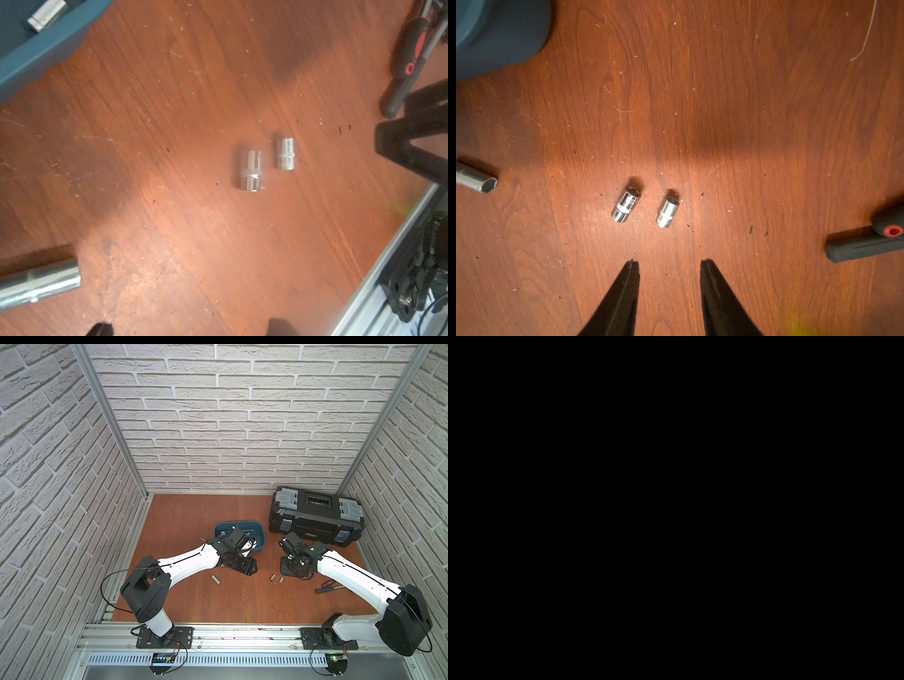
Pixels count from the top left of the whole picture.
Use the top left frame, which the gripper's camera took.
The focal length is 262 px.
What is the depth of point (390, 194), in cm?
29.6
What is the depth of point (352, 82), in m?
0.259
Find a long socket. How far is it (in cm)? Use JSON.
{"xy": [26, 286], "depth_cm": 13.5}
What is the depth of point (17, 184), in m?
0.144
